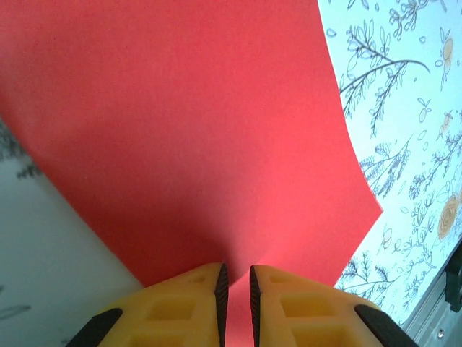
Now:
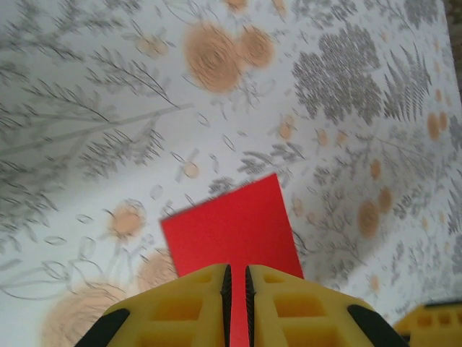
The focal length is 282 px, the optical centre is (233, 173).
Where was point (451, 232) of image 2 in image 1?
out of view
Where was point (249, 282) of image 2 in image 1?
on the gripper
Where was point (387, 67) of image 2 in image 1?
out of view
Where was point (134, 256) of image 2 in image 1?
out of view
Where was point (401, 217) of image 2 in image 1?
out of view
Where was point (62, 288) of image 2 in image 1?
out of view
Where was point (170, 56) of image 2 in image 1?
out of view
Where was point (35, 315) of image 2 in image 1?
out of view
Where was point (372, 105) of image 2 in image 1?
out of view
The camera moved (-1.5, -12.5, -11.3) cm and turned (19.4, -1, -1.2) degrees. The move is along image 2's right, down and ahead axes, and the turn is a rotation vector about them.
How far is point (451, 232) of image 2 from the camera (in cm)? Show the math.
Match in image 1: out of view, so can't triangulate
Depth by eye ≈ 41.7 cm
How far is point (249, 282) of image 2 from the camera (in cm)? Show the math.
Match in image 1: it moves with the camera, so can't triangulate
Depth by eye ≈ 8.1 cm
